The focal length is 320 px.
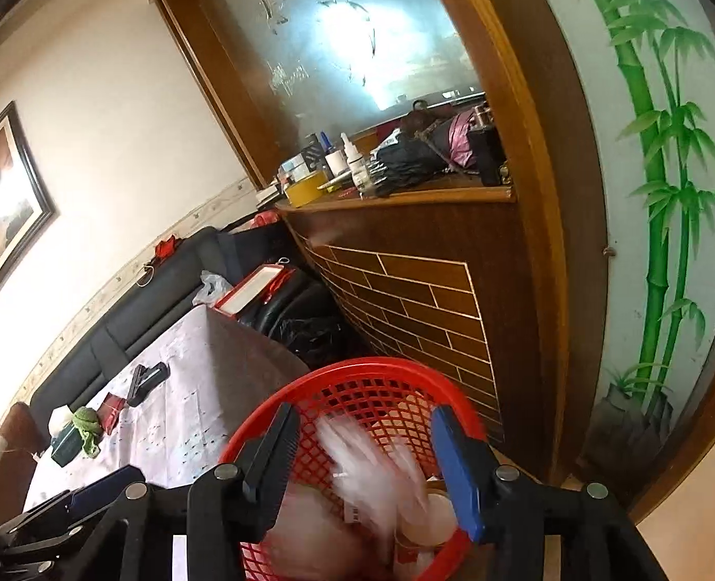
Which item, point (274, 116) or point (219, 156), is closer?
point (274, 116)

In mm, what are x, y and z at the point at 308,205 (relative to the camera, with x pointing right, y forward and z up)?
(-109, 685, 191)

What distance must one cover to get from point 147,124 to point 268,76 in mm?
1025

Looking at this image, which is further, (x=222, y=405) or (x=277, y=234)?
(x=277, y=234)

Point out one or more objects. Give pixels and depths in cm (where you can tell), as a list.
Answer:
- plastic bag [364, 467]
- black sofa [126, 323]: 134.6 cm

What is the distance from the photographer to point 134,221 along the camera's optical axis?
4.795 ft

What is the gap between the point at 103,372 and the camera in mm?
1276

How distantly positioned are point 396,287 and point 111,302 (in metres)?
1.758

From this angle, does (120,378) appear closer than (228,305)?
Yes

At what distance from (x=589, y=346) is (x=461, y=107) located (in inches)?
16.55

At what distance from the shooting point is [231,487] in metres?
0.066

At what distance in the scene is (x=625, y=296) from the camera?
1.133ft

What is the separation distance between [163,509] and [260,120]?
4.690ft

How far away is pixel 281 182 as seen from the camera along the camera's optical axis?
96.1cm

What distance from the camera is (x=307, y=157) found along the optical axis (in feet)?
2.632

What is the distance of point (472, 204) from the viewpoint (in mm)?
350

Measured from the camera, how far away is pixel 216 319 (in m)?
0.706

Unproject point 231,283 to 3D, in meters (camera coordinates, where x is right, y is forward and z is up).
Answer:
(-0.594, 1.424, 0.046)
